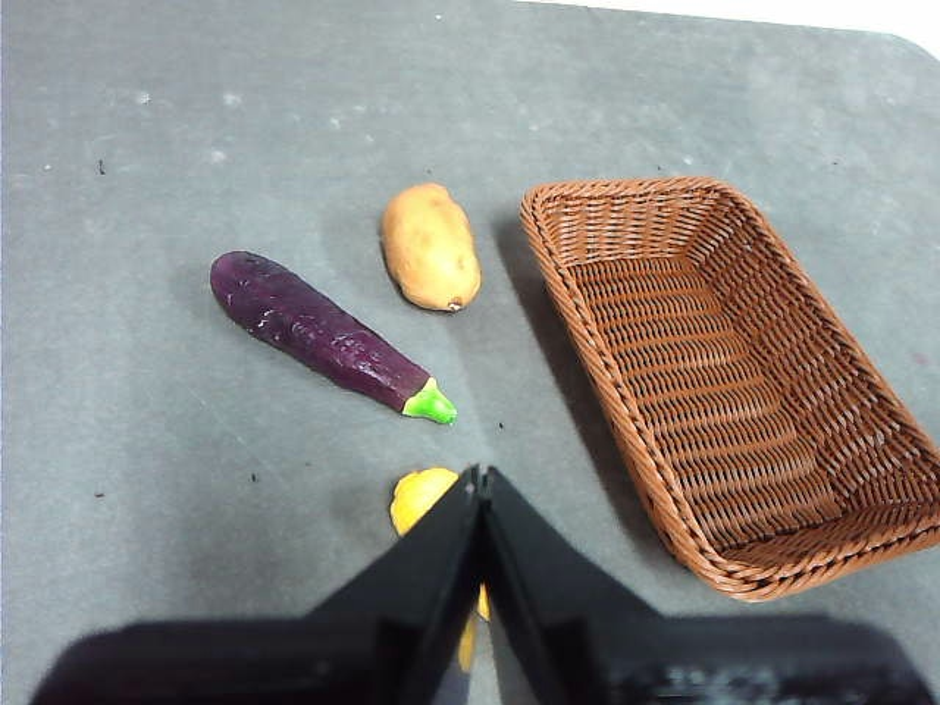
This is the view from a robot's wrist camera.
Query: Compared with the eggplant at (259, 293), is the basket at (785, 473) further right or left in the photo?
Result: right
Query: Where the tan potato at (432, 263) currently is, that's where the eggplant at (259, 293) should go; what's the move in the camera's left/right, up/down and forward/back directions? (in centimeters)
Result: 9.9 to the right, 2.2 up and 3.5 forward
Query: Given a 5 cm finger opening, is the tan potato at (432, 263) narrow enough?
Result: Nope.
Query: Does the width of the eggplant at (259, 293) fall short of 6.9 cm?
Result: Yep.
Query: Should the basket at (785, 473) go down or up in the frame in order to reach the eggplant at (259, 293)?
Result: up
